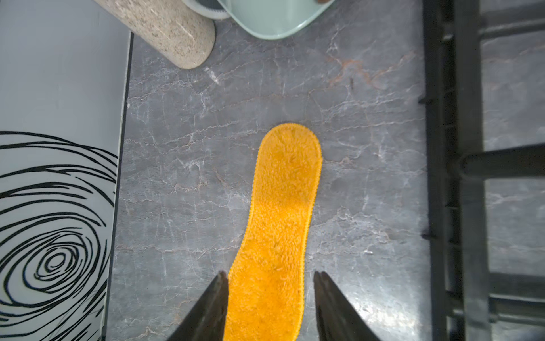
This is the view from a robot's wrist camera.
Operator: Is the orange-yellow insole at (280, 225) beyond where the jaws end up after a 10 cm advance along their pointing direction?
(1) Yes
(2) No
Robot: (2) No
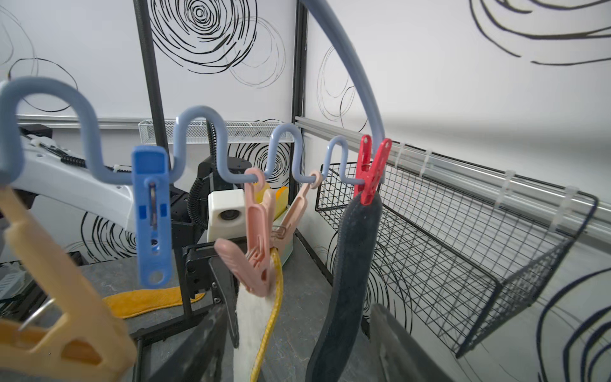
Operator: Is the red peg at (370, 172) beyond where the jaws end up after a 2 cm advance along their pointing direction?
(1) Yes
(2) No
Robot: (1) Yes
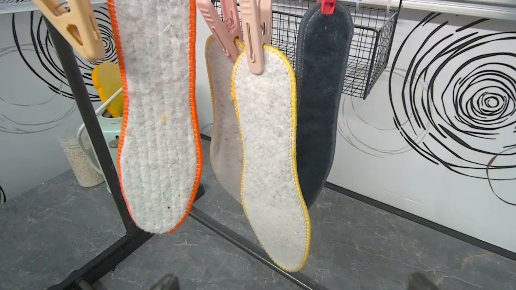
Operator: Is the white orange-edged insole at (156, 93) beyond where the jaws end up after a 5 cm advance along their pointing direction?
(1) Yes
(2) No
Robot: (1) Yes
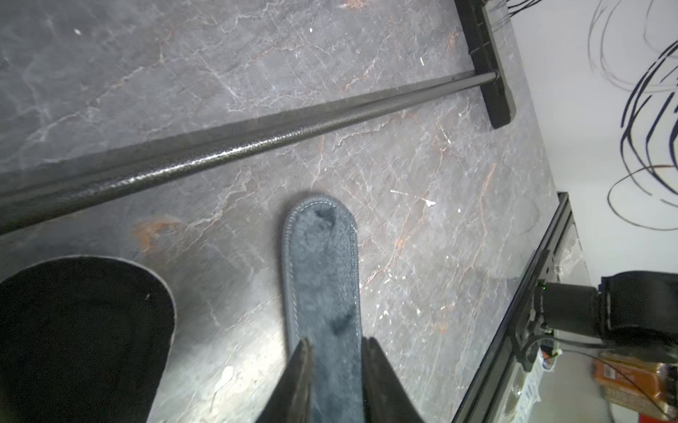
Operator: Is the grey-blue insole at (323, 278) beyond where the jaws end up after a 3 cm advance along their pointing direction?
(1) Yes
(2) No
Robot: (1) Yes
